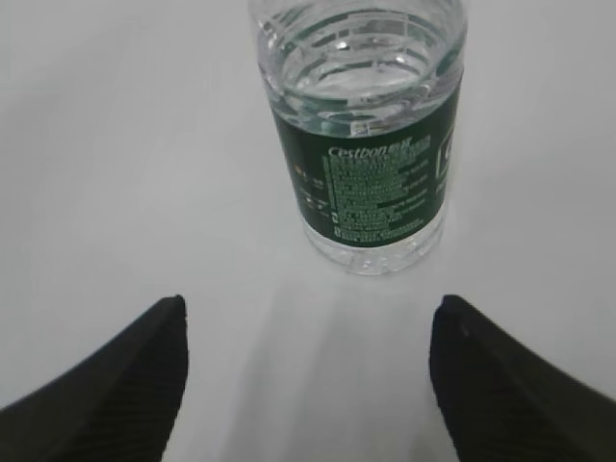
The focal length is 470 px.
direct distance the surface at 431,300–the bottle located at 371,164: 7.2 centimeters
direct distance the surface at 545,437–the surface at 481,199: 15.1 centimeters
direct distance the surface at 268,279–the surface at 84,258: 9.1 centimeters
